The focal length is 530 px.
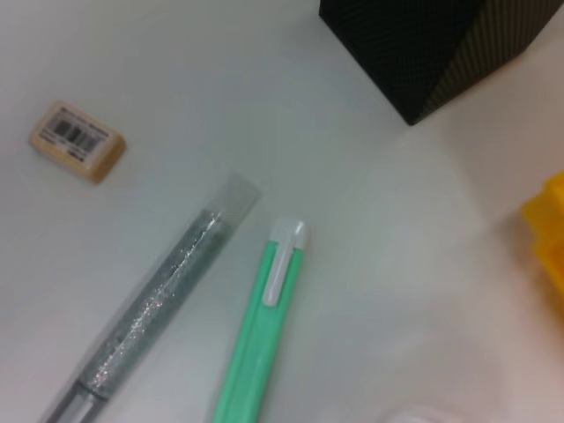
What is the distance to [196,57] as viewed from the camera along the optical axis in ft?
0.80

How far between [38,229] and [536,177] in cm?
21.2

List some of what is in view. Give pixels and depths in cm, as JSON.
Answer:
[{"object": "pen holder", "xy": [431, 44], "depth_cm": 19.0}, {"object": "eraser", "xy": [76, 141], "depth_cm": 22.3}]

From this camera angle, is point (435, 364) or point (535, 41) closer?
point (435, 364)

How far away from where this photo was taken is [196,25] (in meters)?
0.25

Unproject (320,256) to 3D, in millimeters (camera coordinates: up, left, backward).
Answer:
(-18, -13, -222)

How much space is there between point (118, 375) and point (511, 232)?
6.68 inches

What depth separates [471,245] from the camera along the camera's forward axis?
0.741ft

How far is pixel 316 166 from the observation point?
0.23 metres

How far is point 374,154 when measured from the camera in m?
0.23

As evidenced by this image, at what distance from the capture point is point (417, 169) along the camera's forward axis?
23.4cm

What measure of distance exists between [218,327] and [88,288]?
0.05m

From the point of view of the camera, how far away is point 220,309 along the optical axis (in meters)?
0.21

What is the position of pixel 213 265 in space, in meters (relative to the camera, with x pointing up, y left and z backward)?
(-0.022, 0.030, -0.218)

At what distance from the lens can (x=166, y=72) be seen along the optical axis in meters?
0.24

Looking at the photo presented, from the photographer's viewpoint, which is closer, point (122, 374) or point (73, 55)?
point (122, 374)

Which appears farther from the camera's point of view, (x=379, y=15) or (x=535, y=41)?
(x=535, y=41)

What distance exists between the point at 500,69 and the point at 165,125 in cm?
15.5
